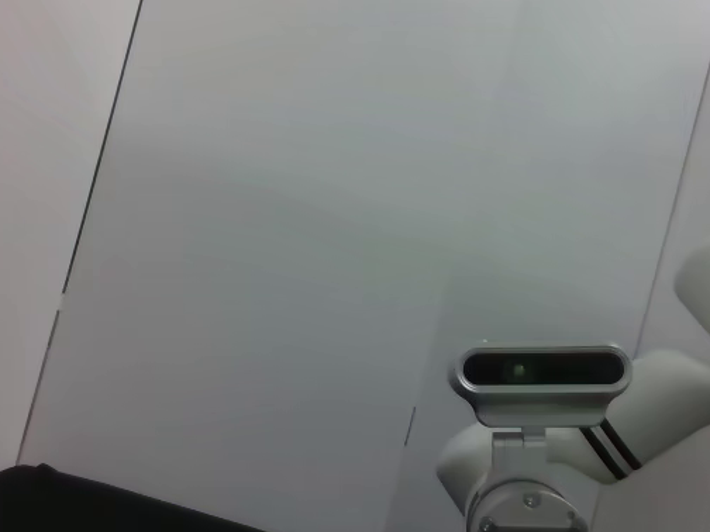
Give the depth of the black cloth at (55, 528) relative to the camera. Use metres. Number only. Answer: 0.743
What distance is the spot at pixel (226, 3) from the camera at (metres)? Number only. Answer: 0.838
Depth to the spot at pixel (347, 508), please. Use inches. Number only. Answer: 34.1
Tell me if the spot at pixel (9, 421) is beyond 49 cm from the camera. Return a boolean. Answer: True
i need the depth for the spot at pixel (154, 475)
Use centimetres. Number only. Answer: 84.4
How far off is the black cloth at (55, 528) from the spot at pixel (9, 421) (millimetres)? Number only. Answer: 121
